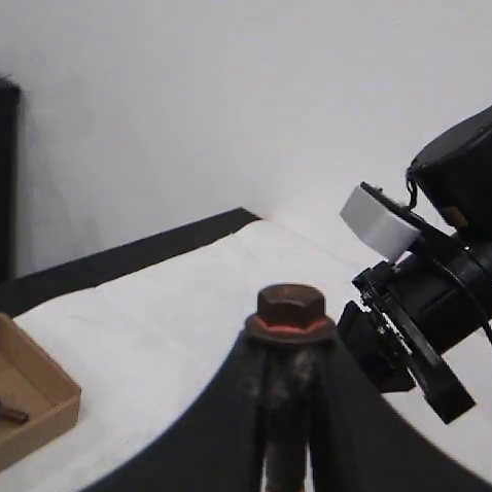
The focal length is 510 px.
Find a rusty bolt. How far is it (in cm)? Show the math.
Location: (295, 306)
Opposite edges: (257, 303), (325, 308)
Span in pixels = sqrt((325 - 257)^2 + (308 - 303)^2) = 68 px
Actual span: about 1.5 cm
Depth = focal length * actual span / span in pixels = 510 * 1.5 / 68 = 11.2 cm
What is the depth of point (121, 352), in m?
0.576
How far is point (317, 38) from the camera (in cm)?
76.8
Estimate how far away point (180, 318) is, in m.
0.651
